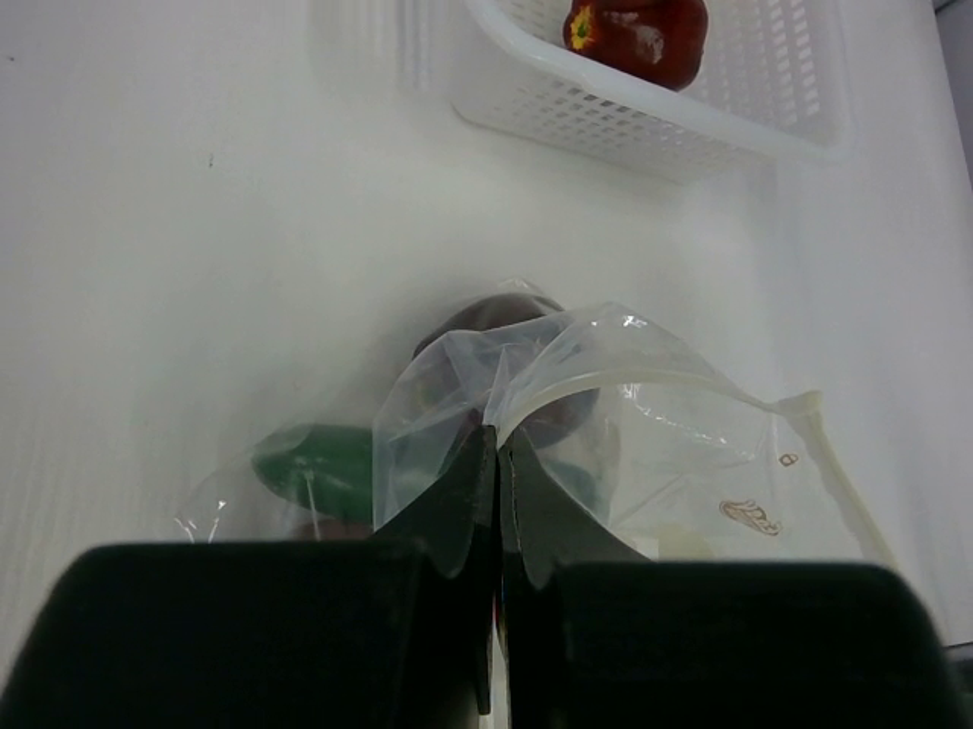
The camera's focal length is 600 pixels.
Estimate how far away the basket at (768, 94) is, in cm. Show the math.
Actual span ≈ 24.5 cm
Edges: (449, 90), (846, 90)
Span in the image = 846 - 449 = 397 px
Depth = focal length · actual span / span in the image = 600 · 24.5 / 397 = 37.0 cm
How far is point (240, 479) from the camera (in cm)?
26.0
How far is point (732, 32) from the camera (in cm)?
42.9
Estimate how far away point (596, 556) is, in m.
0.03
